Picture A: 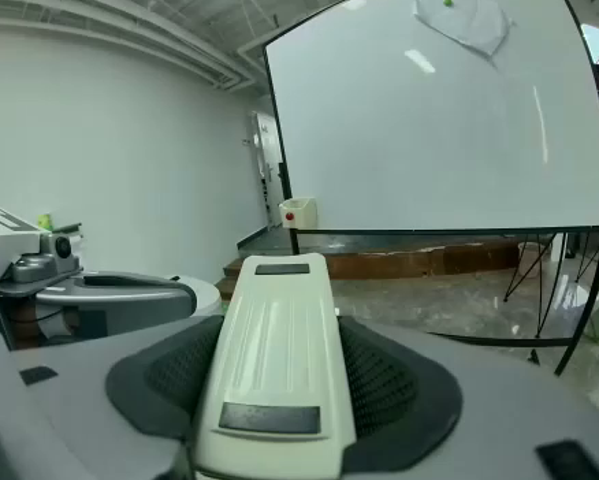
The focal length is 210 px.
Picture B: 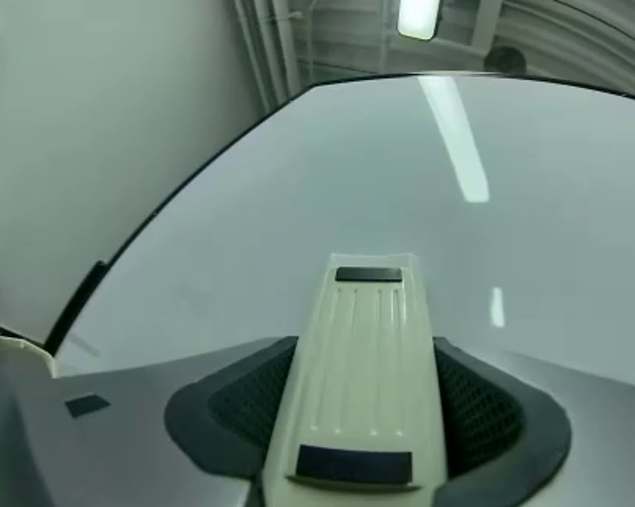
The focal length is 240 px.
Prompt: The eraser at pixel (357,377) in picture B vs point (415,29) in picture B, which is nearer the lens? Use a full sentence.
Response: Comparing the eraser at pixel (357,377) in picture B and point (415,29) in picture B, the smaller distance from the camera belongs to the eraser at pixel (357,377) in picture B.

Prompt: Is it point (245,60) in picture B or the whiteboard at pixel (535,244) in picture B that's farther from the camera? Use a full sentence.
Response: Looking at point (245,60) in picture B and the whiteboard at pixel (535,244) in picture B, the one further back is point (245,60) in picture B.

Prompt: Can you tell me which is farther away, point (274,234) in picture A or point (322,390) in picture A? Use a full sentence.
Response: From the camera's viewpoint, the farther of point (274,234) in picture A and point (322,390) in picture A is point (274,234) in picture A.

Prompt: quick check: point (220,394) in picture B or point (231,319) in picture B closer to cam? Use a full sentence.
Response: Between point (231,319) in picture B and point (220,394) in picture B, the nearer to the camera turns out to be point (220,394) in picture B.

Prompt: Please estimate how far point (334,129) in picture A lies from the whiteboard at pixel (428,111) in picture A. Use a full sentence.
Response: The segment joining point (334,129) in picture A and the whiteboard at pixel (428,111) in picture A has a length of 0.33m.

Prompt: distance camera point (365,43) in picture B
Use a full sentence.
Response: The distance from the camera to point (365,43) in picture B is 1.24m.

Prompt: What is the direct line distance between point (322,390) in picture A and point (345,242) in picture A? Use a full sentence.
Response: Point (345,242) in picture A lies at a distance from point (322,390) in picture A of about 2.30m.

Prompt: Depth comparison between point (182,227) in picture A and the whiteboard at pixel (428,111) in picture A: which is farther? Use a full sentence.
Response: For point (182,227) in picture A versus the whiteboard at pixel (428,111) in picture A, the deeper object is point (182,227) in picture A.

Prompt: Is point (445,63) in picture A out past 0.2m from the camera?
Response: Yes.

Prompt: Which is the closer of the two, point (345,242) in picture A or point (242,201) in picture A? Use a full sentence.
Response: Between point (345,242) in picture A and point (242,201) in picture A, the one more in the foreground is point (345,242) in picture A.

